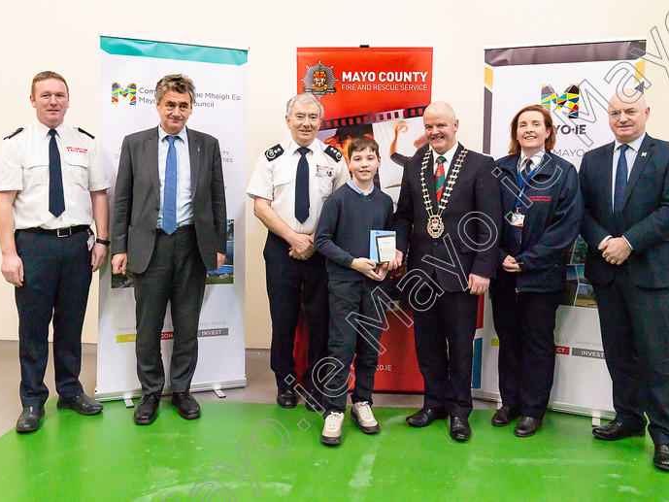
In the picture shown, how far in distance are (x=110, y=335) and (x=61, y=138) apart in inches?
46.7

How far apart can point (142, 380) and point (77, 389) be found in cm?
40

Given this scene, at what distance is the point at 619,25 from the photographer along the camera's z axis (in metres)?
4.00

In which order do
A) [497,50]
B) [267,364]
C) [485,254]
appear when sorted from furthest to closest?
[267,364]
[497,50]
[485,254]

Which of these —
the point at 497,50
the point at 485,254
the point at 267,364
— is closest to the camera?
the point at 485,254

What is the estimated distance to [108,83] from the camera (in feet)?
10.2

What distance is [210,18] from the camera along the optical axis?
424 centimetres

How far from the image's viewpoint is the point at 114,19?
4.27 meters

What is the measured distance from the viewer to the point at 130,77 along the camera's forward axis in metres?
3.15

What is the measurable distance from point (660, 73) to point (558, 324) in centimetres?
238

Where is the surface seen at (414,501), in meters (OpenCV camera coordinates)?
(0.32, 1.00, 2.08)

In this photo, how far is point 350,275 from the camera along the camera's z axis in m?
2.62

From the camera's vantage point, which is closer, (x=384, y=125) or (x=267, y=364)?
(x=384, y=125)

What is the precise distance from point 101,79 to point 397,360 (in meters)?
2.51

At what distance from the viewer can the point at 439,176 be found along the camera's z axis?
105 inches

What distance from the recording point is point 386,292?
9.09 ft

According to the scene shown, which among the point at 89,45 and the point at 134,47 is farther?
the point at 89,45

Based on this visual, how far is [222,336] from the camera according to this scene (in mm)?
3430

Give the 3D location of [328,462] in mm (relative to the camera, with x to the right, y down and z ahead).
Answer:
(-26, 978, 2410)

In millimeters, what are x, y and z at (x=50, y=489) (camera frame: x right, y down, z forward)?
(-1167, 984, 2179)

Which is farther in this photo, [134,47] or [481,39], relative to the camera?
[481,39]

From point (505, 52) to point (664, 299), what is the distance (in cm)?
164

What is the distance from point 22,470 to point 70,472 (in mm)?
219
